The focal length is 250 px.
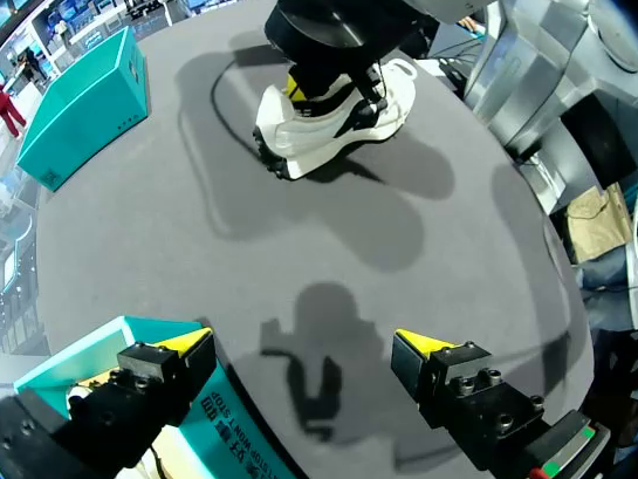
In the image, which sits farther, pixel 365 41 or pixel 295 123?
pixel 295 123

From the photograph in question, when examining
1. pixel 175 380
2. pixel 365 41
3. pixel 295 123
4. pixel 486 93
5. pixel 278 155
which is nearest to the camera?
pixel 175 380

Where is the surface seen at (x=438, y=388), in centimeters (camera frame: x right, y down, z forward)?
(4.1, 5.1, 6.7)

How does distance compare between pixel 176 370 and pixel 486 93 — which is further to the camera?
pixel 486 93

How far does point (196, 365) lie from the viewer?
8.3 centimetres

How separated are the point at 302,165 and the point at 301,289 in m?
0.158

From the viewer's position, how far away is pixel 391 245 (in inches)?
12.01

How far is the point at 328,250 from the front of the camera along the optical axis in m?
0.299

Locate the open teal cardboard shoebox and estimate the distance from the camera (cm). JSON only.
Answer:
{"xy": [235, 435], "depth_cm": 16.6}

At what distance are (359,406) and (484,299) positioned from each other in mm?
223

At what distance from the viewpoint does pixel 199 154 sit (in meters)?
0.334

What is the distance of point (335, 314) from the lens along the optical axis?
275mm

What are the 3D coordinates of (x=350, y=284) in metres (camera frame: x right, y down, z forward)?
(0.037, 0.052, 0.287)

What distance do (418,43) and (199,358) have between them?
1.761m

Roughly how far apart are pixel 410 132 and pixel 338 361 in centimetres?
36.2

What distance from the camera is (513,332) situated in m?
0.273

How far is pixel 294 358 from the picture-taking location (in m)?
0.256

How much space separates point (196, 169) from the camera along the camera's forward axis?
12.82 inches
